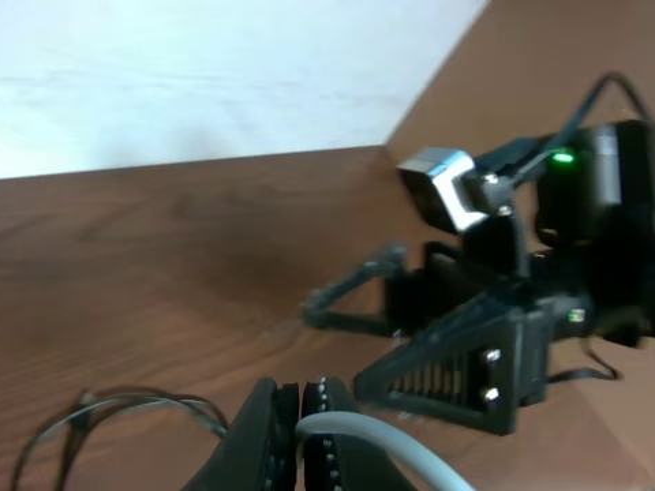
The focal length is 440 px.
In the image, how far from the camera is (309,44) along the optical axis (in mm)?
640

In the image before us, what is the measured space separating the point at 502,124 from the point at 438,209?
0.684 metres

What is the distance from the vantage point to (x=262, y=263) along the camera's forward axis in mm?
642

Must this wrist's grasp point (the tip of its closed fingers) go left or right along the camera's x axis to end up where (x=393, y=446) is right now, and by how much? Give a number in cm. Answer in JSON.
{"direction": "right", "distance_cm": 1.7}

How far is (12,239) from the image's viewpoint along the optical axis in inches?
18.77

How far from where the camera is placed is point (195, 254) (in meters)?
0.591

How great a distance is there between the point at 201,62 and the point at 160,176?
0.595ft

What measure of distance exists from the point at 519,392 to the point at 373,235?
2.035 feet

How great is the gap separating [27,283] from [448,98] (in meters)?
0.790

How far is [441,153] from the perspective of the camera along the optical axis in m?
0.240

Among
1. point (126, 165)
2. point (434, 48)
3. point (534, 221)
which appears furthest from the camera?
point (434, 48)

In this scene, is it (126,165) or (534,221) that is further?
(126,165)

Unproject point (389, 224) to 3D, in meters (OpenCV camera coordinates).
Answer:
(0.117, -0.041, 0.861)

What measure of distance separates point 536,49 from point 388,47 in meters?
0.252

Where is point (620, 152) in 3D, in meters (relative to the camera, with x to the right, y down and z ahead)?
(0.161, -0.051, 0.252)

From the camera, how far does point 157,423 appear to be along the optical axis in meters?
0.444

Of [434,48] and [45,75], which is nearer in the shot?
[45,75]

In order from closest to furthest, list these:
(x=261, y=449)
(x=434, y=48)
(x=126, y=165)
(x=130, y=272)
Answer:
1. (x=261, y=449)
2. (x=130, y=272)
3. (x=126, y=165)
4. (x=434, y=48)

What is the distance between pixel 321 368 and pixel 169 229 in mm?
277

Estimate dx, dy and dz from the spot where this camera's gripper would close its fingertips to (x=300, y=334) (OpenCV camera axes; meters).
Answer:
(-0.030, 0.087, 0.506)

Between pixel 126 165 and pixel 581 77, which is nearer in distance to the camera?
pixel 126 165

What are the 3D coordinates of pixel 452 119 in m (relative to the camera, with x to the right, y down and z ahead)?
(0.248, -0.253, 0.902)

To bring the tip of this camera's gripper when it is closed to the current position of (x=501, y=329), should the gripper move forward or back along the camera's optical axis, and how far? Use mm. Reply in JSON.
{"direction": "forward", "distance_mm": 98}

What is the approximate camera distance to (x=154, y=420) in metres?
0.444

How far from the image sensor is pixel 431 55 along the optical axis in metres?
0.847

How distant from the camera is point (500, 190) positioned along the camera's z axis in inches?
8.88

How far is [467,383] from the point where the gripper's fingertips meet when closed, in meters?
0.129
